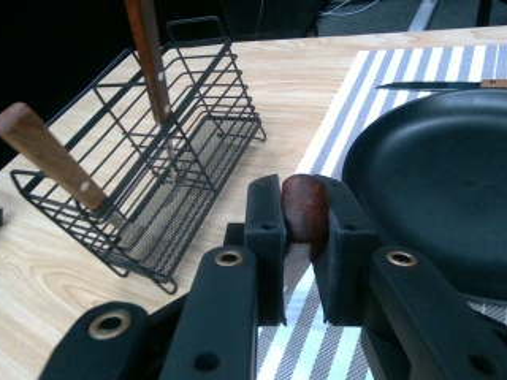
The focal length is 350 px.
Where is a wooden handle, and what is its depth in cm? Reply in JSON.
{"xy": [304, 208], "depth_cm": 8.7}
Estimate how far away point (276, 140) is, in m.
0.405
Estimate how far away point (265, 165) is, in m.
0.382
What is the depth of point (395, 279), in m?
0.063
